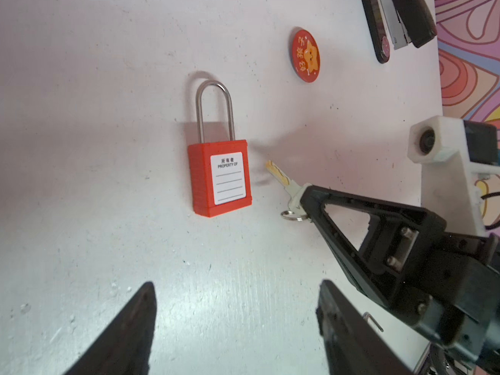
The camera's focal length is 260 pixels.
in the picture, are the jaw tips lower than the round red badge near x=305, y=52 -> Yes.
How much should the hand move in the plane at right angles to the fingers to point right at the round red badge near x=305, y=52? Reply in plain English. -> Just 2.8 inches right and 2.2 inches up.
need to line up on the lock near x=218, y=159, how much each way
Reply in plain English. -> Slide 0.4 inches left and 0.3 inches up.
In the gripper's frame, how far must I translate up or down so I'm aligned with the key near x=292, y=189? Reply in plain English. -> You'd move 1.1 inches down.
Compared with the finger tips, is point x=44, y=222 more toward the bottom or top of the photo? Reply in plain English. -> Point x=44, y=222 is closer to the top edge than the finger tips.
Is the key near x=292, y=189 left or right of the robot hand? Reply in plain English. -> The answer is right.
